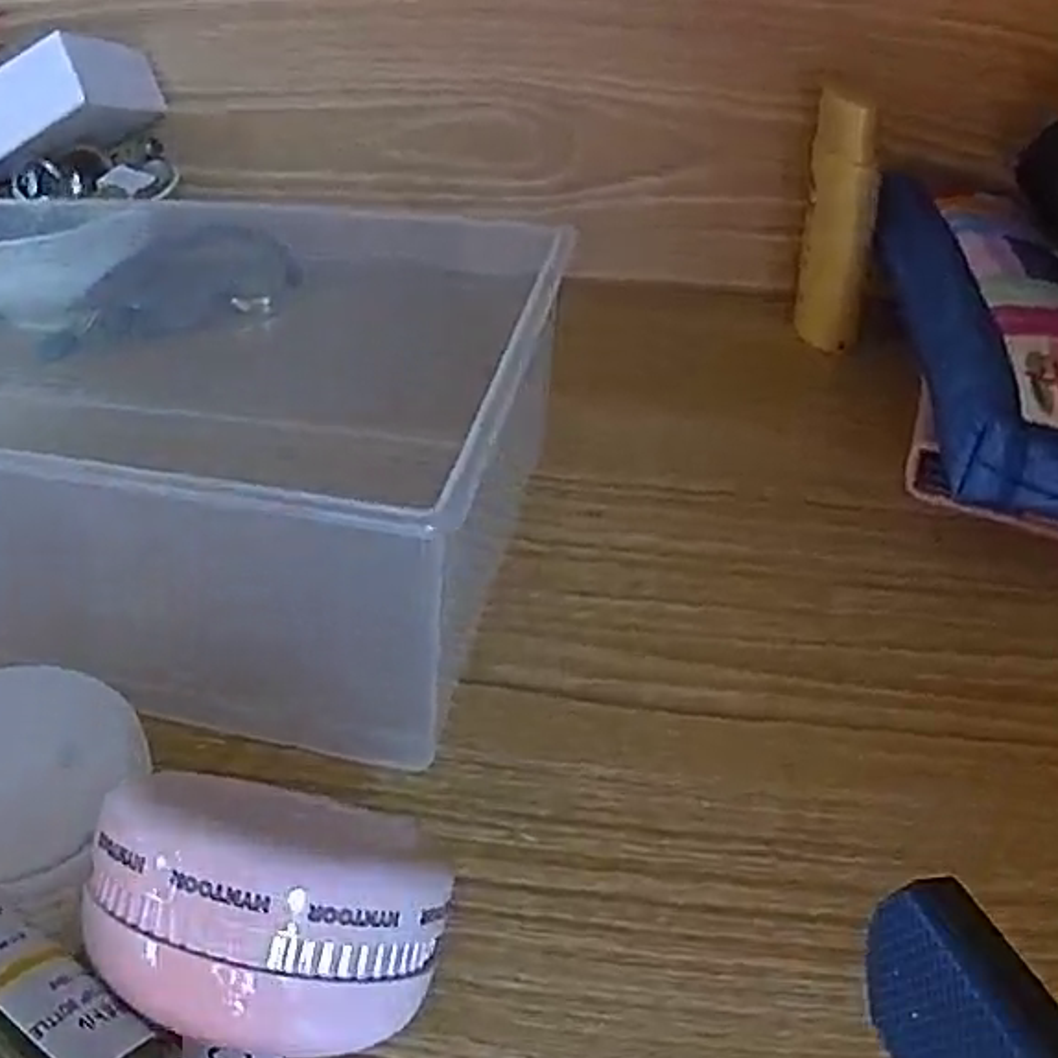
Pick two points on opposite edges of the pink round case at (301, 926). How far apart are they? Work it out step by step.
Actual span ≈ 5.8 cm
Edges: (86, 888), (437, 950)
Apparent span = √((437 - 86)² + (950 - 888)²) = 356 px
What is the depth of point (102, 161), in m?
0.435
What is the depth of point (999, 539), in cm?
32.1
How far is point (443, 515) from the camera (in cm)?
21.4
